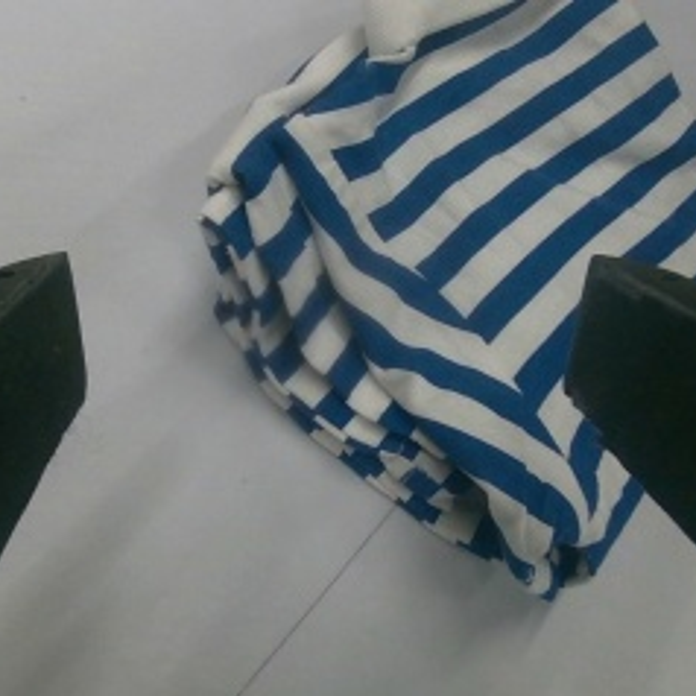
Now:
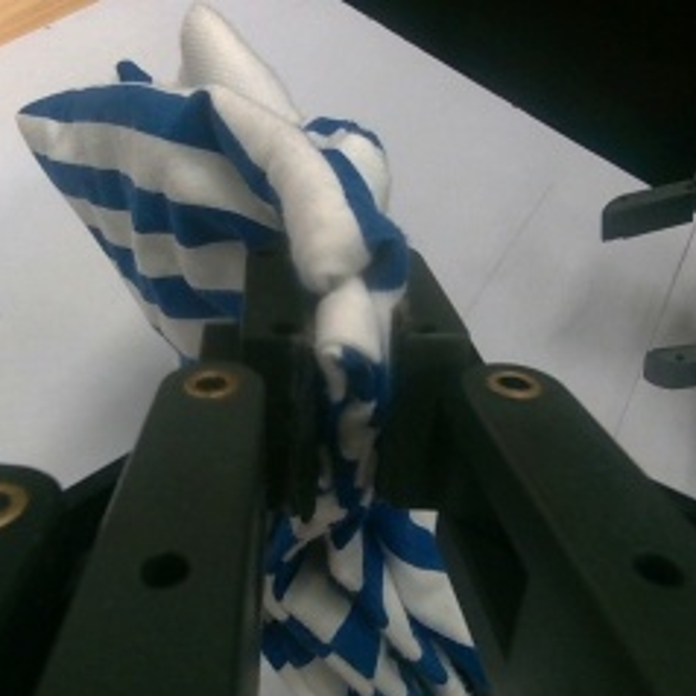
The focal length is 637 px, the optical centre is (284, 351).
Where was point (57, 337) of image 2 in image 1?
[96, 135]
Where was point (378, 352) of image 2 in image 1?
moved
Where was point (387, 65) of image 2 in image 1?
out of view
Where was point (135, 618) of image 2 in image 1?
on the gripper
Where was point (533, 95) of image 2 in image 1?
out of view
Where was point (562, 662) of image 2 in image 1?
on the gripper
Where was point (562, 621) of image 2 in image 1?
on the gripper
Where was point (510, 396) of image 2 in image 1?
on the gripper
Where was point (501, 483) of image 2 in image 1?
on the gripper
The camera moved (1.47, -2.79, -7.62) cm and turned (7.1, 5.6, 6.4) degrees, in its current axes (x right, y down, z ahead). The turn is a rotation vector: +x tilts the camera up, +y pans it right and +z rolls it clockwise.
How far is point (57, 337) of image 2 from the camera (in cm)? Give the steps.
In image 1: (96, 135)
Lens distortion: small
Corrected for the turn = (96, 135) rotated by (-7.1, -5.6, -6.4) degrees = (14, 239)
Shift in y = 239 − 337 = -98 px
Pixels from centre = 239 − 351 = -112 px
Depth = (focal length × move down − pixels from centre × move ahead) / shift = (637 × (-2.79) − (-112) × (-7.62)) / (-98) = (-1777.23 − 853.44) / (-98) = -2630.67 / (-98) = 26.8 cm
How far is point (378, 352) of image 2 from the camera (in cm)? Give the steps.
In image 1: it moved, so can't triangulate
Depth ≈ 8.6 cm
